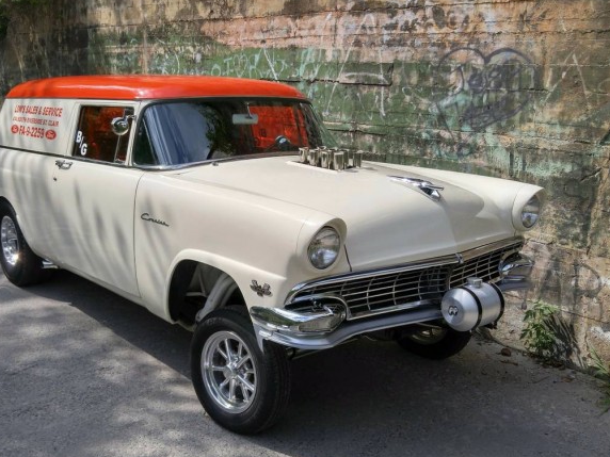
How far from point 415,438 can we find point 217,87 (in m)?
2.53

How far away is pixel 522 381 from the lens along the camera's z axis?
15.1 feet

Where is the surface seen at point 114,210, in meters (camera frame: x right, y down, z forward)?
(-1.22, -0.12, 4.38)

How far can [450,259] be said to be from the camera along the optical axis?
3.71m

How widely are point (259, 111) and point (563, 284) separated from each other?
2455mm

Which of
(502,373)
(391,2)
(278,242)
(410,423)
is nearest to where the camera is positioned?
(278,242)

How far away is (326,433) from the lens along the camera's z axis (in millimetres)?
3811

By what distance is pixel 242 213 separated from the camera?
3.49m

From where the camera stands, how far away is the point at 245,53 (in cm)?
753

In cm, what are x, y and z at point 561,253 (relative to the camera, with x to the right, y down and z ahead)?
(181, 17, 491)

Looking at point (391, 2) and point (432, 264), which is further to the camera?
point (391, 2)

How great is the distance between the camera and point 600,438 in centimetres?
391

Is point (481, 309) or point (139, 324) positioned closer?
point (481, 309)

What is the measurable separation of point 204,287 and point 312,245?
1199 millimetres

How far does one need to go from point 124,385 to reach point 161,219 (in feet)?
3.64

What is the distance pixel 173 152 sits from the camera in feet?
13.9

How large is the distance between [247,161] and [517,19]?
231 centimetres

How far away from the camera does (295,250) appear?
3187 mm

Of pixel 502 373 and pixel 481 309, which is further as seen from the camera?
pixel 502 373

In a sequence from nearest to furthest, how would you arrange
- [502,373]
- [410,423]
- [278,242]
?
[278,242] < [410,423] < [502,373]

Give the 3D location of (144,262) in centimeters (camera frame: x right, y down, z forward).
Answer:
(-98, 21, 418)

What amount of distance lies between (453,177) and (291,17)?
311 centimetres

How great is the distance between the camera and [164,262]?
4.00 m
